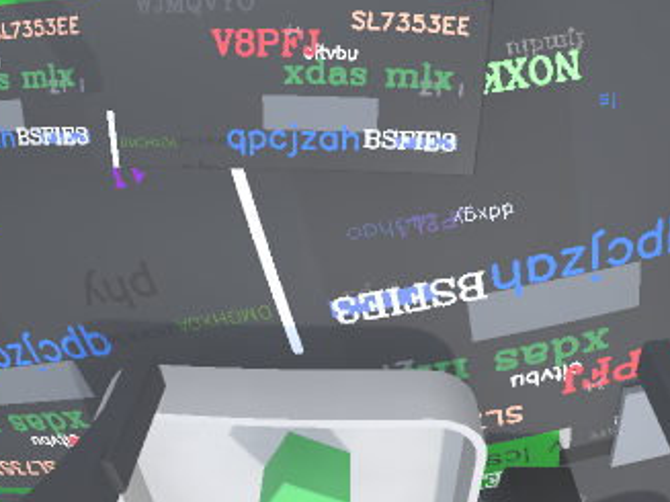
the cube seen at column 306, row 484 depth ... 232 millimetres.
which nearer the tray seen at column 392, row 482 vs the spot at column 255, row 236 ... The spot at column 255, row 236.
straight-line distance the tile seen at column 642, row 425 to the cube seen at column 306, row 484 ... 160 millimetres.
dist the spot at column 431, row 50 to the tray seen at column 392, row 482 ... 206 millimetres.
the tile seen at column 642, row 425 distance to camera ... 249 millimetres.
